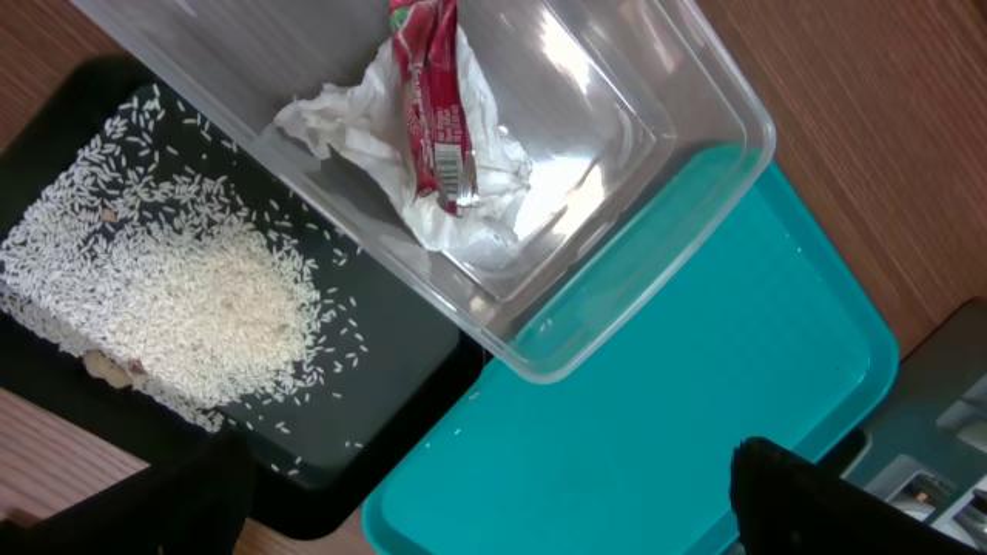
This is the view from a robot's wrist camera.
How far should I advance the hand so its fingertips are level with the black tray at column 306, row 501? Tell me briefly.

0.181 metres in the pointing direction.

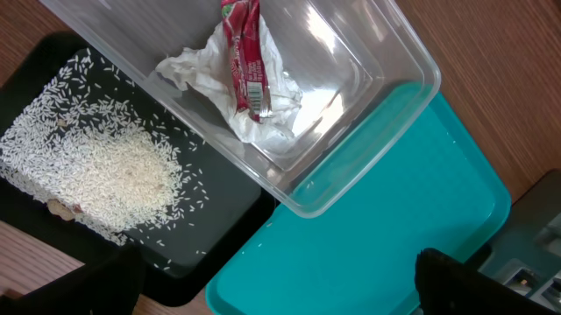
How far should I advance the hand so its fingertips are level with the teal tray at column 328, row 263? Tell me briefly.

0.232 metres in the pointing direction.

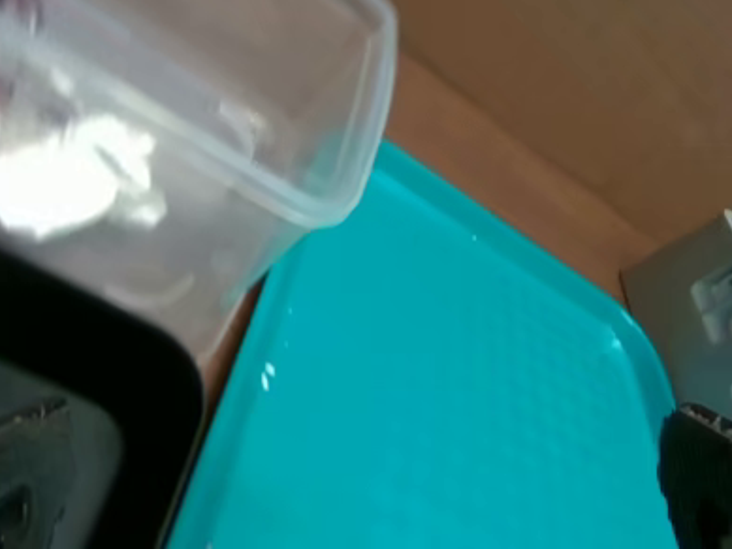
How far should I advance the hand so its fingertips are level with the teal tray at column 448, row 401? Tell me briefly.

0.164 metres in the pointing direction.

